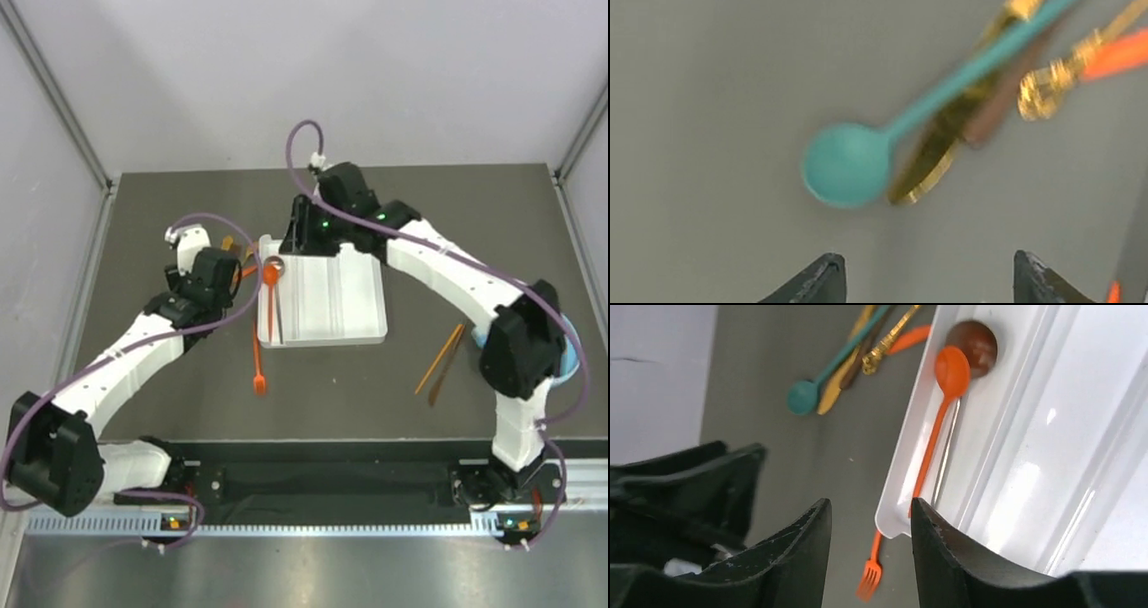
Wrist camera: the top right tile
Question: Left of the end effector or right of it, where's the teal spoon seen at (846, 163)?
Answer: Left.

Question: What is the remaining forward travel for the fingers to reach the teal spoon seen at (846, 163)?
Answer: 11.0cm.

